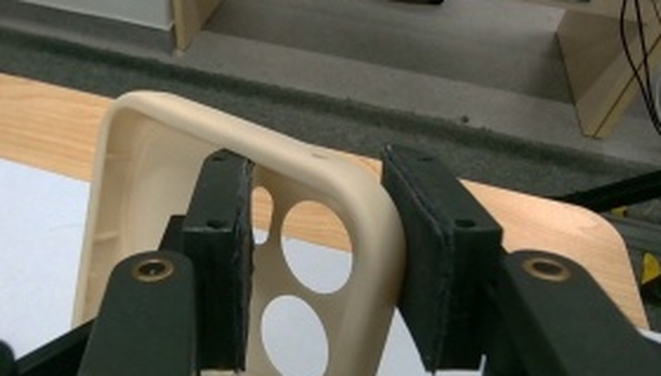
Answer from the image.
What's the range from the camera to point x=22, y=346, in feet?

0.7 feet

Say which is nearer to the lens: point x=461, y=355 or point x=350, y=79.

Point x=461, y=355

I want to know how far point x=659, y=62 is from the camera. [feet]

4.0 feet

